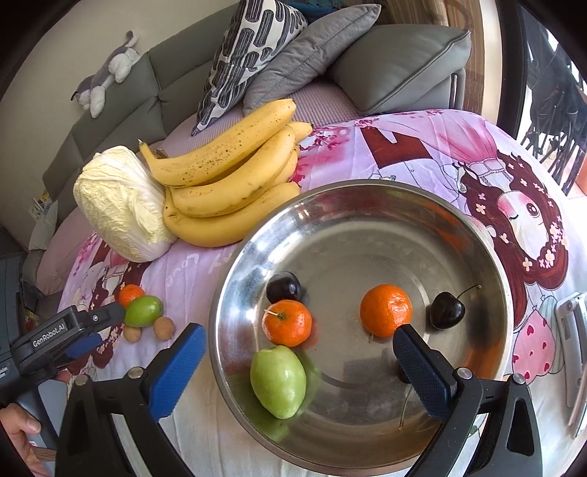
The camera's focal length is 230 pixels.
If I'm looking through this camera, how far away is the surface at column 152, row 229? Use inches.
7.9 inches
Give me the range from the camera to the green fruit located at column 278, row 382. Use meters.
0.133 meters
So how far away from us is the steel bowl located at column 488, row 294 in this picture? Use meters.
0.125 meters
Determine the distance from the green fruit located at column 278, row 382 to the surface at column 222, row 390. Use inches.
1.8 inches
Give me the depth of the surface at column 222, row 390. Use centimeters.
14.0 centimeters
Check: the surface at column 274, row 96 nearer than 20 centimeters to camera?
no
